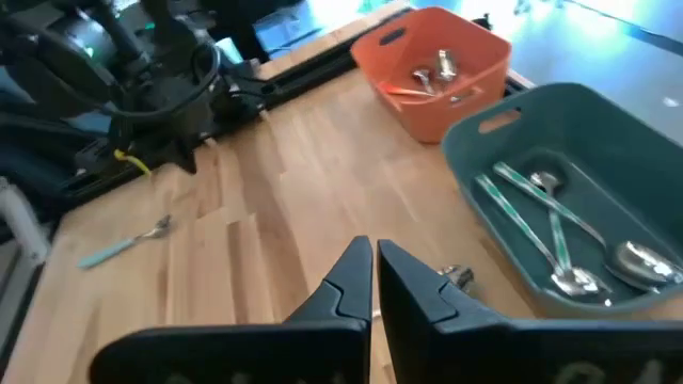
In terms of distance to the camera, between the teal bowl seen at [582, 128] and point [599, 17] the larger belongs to point [599, 17].
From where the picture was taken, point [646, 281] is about 25.9 centimetres away.
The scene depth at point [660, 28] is 163.1 centimetres.
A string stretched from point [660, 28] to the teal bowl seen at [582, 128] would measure 193.9 centimetres.
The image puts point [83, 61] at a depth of 26.5 centimetres.
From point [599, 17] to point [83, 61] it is 236.3 centimetres.
